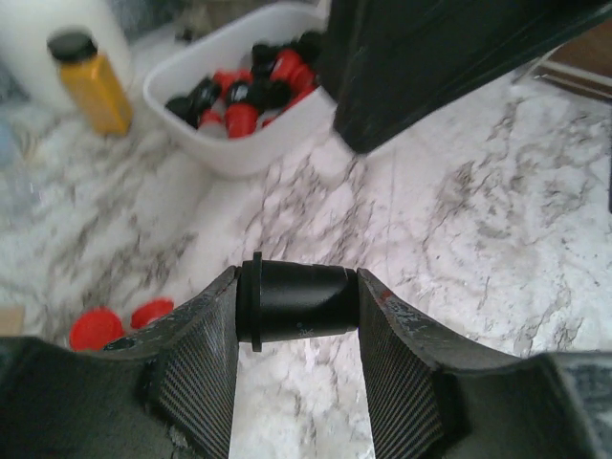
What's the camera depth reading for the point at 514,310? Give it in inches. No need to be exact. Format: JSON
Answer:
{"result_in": 13}
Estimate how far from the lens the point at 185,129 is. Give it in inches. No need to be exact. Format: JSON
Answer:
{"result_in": 14}
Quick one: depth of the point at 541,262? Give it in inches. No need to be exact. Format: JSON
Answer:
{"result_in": 14}
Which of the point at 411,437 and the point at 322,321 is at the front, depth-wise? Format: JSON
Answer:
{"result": "point at 411,437"}
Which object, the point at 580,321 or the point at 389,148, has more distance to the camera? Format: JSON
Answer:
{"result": "point at 389,148"}
